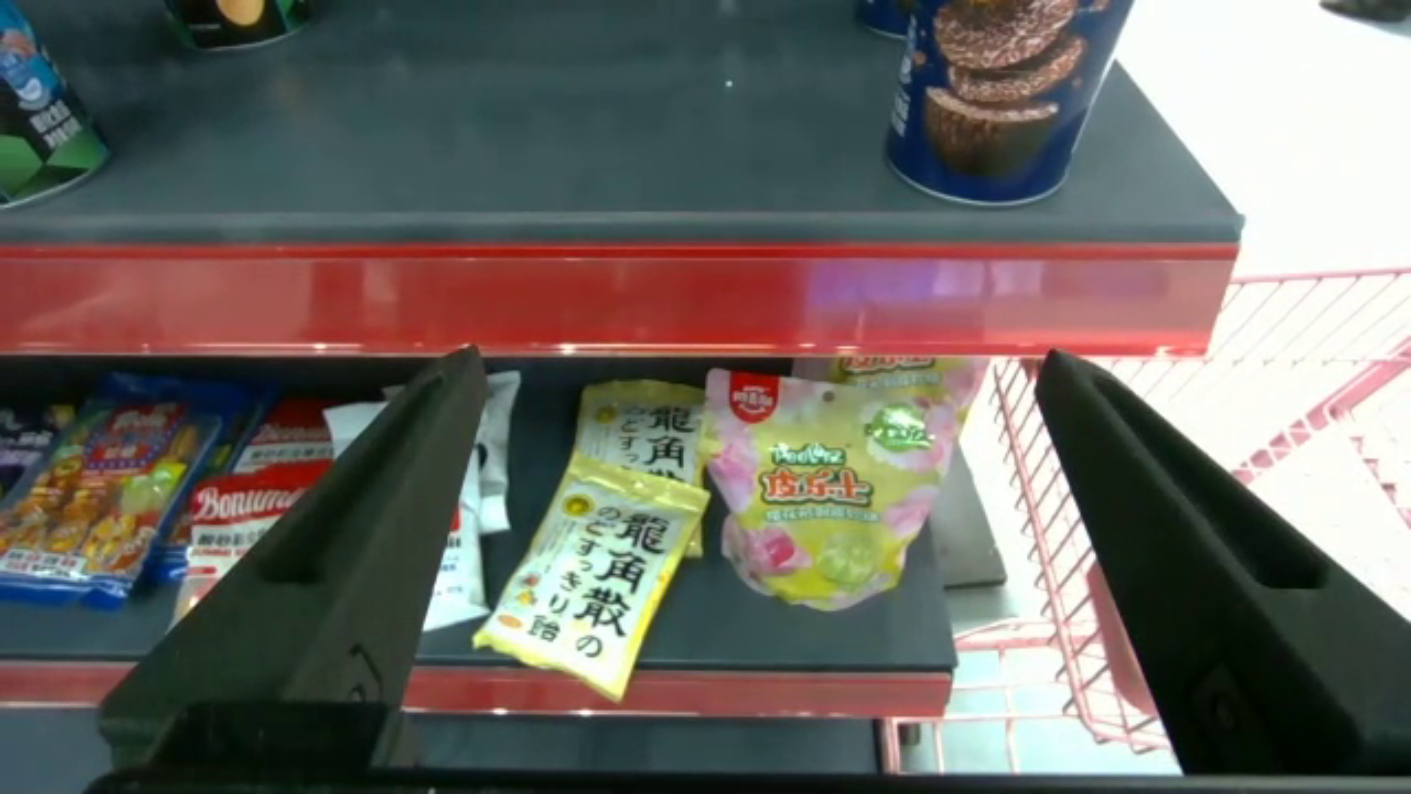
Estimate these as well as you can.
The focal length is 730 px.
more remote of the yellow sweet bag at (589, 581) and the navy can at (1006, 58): the yellow sweet bag
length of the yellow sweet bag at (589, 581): 7.1 in
